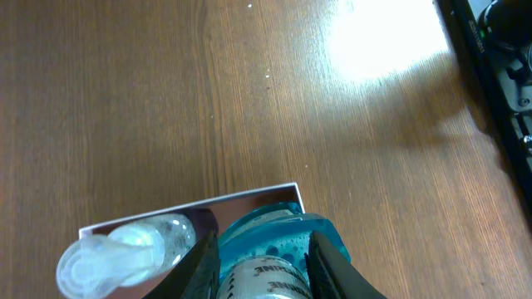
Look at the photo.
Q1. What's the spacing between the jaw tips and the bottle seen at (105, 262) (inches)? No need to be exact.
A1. 4 inches

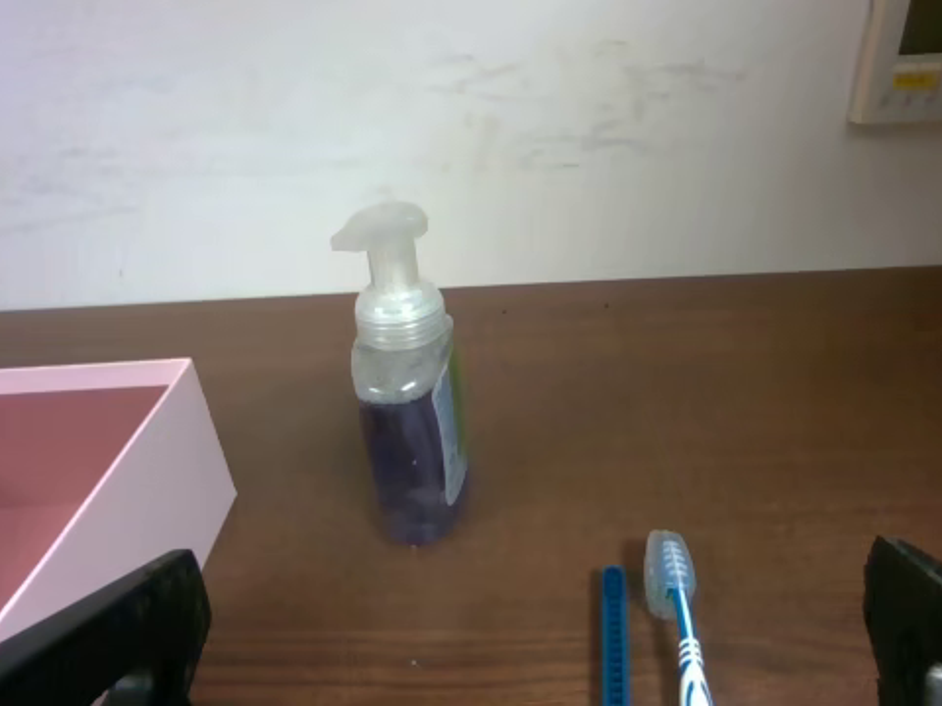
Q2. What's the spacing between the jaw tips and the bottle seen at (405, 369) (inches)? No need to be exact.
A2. 8 inches

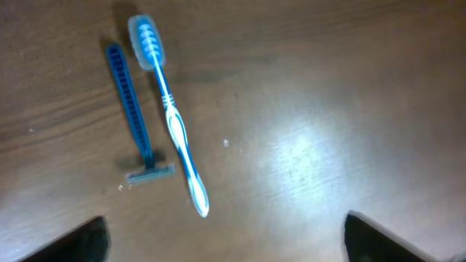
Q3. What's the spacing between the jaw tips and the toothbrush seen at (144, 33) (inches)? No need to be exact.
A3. 6 inches

